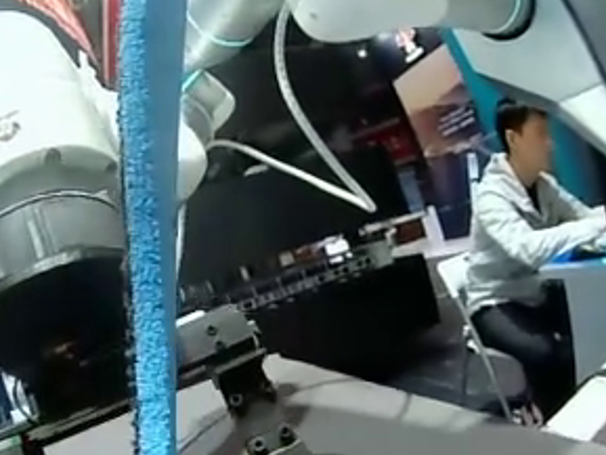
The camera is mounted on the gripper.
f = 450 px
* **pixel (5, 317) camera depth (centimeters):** 10.7
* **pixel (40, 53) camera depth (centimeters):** 23.0
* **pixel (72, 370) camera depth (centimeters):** 14.5
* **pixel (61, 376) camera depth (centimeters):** 14.6
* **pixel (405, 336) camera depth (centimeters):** 263.7
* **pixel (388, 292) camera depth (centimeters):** 263.3
